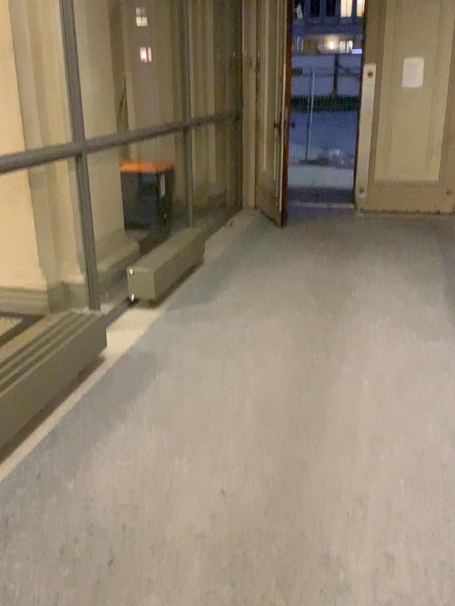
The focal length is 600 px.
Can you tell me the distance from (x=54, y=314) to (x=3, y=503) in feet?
6.65

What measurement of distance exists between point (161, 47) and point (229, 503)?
390 cm

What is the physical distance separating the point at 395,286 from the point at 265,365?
1746mm

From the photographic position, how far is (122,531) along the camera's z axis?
2.13 m

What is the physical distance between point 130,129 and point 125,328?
5.88 feet

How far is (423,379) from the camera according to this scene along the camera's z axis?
323cm

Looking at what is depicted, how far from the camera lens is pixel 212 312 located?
13.8ft

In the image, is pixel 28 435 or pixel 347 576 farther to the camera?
pixel 28 435

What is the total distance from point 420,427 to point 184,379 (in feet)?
4.00

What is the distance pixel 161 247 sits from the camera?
14.8ft

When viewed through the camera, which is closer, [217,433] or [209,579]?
[209,579]

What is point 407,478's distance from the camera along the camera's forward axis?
2.42 m

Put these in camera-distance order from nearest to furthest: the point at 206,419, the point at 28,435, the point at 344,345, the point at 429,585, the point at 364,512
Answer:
the point at 429,585 < the point at 364,512 < the point at 28,435 < the point at 206,419 < the point at 344,345

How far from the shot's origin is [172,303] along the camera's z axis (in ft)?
14.3

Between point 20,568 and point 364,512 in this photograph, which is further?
point 364,512

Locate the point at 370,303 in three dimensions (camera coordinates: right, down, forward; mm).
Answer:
(1027, 3, 4341)

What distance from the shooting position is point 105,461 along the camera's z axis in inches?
99.6

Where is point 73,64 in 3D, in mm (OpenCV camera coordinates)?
(-1023, -1595, 3922)

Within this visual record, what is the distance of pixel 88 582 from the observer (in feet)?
6.28

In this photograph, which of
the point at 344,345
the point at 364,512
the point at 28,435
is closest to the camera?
the point at 364,512

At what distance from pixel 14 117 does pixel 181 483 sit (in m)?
2.64

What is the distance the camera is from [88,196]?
423cm

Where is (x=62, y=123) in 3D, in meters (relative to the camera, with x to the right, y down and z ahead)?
(-1.10, -1.21, 3.95)
